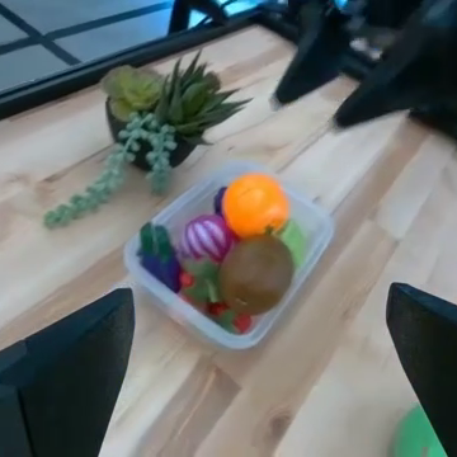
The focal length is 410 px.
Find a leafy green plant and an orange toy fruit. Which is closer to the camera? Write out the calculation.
Leafy green plant: at (145, 128), depth ~ 38.6 cm
Orange toy fruit: at (255, 198), depth ~ 32.1 cm
Depths: 32.1 < 38.6
Closer to the camera: orange toy fruit
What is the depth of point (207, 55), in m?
0.627
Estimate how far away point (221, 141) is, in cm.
50.0
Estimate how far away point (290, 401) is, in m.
0.315
